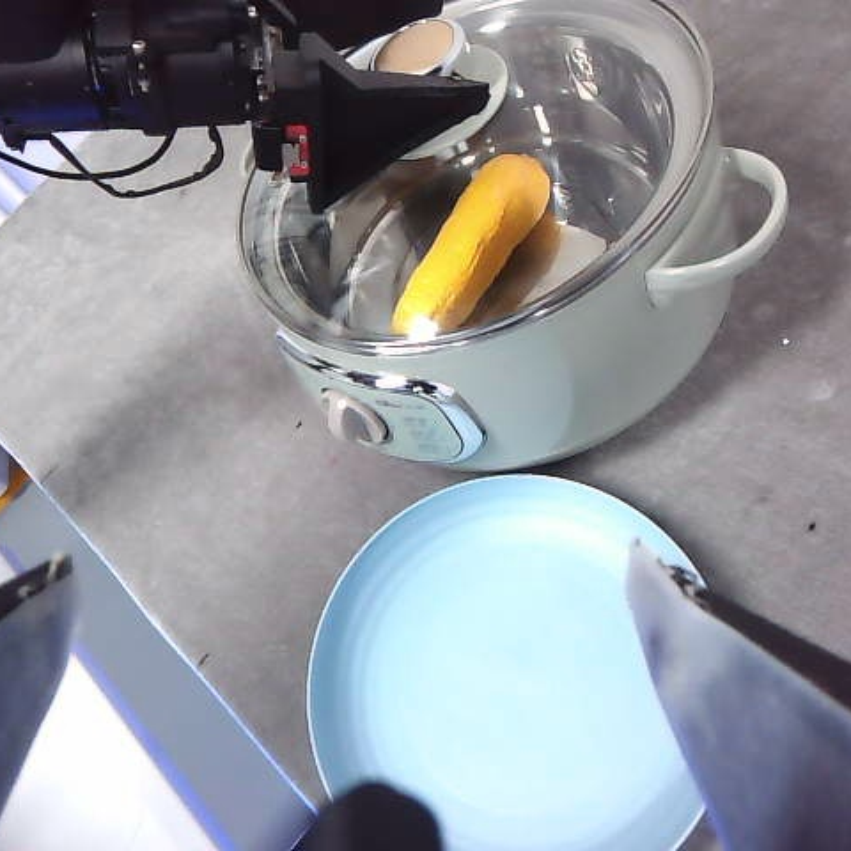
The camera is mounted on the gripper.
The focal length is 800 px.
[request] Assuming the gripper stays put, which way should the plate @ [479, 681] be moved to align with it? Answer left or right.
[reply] left
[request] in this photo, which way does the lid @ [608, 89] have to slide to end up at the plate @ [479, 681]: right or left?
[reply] left
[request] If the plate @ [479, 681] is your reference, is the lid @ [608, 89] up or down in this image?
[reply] up
